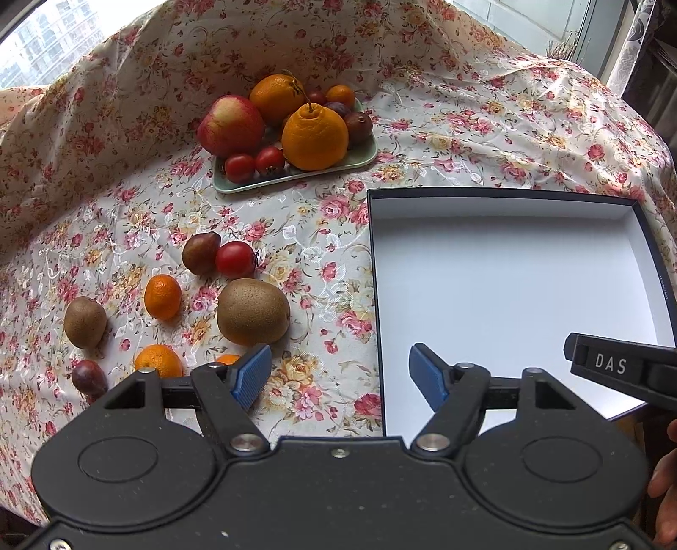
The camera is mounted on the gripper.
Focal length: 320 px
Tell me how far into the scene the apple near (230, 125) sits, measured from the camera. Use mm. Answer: around 276 millimeters
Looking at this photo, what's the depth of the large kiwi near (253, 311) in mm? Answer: around 210 millimeters
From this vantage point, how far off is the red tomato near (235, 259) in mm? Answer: around 248 millimeters
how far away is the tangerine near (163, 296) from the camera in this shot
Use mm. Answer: around 230 millimeters
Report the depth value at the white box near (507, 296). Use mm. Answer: around 235 millimeters
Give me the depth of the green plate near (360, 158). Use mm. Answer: around 310 millimeters
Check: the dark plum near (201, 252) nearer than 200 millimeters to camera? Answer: no
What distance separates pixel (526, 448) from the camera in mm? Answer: around 52 millimeters
